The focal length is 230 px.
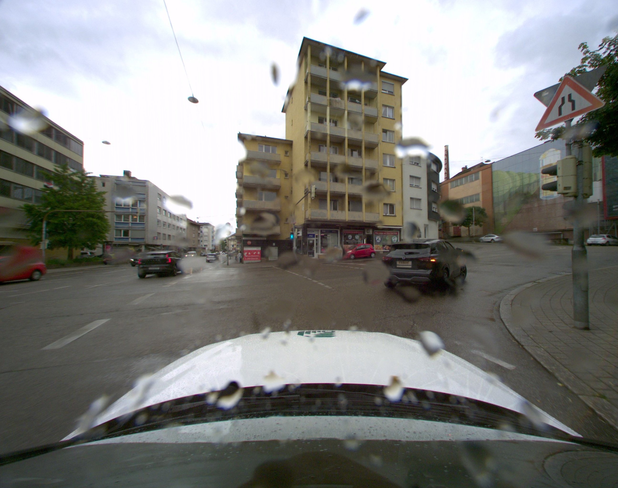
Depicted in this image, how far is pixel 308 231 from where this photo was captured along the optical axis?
25.0 meters

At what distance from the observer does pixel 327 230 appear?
25416 mm

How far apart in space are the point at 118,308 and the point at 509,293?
1029 cm

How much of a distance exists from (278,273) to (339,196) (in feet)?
49.0

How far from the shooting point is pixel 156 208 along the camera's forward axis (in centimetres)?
4904

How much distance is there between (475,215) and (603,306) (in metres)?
53.3

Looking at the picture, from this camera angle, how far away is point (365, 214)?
2520 cm

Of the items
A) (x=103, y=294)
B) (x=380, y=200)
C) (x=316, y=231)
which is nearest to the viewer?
(x=103, y=294)

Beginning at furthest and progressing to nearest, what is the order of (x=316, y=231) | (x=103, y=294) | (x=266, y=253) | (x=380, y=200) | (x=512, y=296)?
(x=266, y=253) → (x=380, y=200) → (x=316, y=231) → (x=103, y=294) → (x=512, y=296)

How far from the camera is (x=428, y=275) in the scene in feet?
20.5

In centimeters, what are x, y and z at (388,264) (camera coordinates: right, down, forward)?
(226, 63, 692)

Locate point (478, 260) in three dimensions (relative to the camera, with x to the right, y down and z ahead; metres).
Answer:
(10.57, 1.13, 14.83)

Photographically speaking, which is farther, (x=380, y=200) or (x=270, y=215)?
(x=270, y=215)

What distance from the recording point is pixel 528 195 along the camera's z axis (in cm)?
4469

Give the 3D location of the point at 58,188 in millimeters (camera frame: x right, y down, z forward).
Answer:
(-31451, -6624, 28488)

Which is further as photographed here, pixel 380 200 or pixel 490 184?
pixel 490 184

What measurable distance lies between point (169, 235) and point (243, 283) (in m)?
59.6

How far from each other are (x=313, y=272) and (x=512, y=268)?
9.54 metres

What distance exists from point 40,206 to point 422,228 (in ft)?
149

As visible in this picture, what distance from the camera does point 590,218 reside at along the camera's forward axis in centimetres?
3459

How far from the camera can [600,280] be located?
6.99 metres

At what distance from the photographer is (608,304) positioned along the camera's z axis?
185 inches

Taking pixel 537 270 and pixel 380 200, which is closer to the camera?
pixel 537 270
